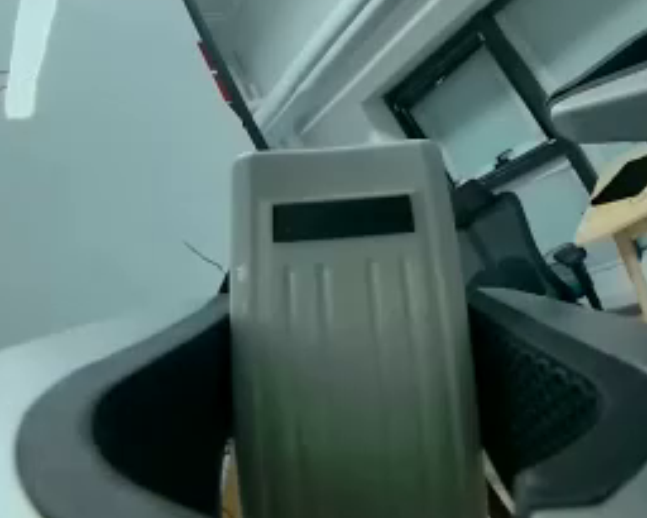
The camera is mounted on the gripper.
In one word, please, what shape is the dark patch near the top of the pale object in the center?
Rectangle
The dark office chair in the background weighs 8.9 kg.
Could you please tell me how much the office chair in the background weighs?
The office chair weighs 8.9 kg.
Could you work out the distance between the spot at <382, 294> and the spot at <188, 385>? Answer in cm. Roughly is fine. Number only.
5
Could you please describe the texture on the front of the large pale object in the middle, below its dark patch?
It has several raised vertical ridges running down its front.
what's the real distance the spot at <266, 213> to the point at <357, 387>
Answer in cm. Roughly is fine. Number only.
5
does the spot at <357, 438> sit further than 8 cm away from the lens
Yes.
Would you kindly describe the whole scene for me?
The view is tilted and shows a room with pale walls and a dark-framed window. A large pale object stands in the center between two dark curved pieces. A dark office chair and part of a light wooden table are visible on the right.
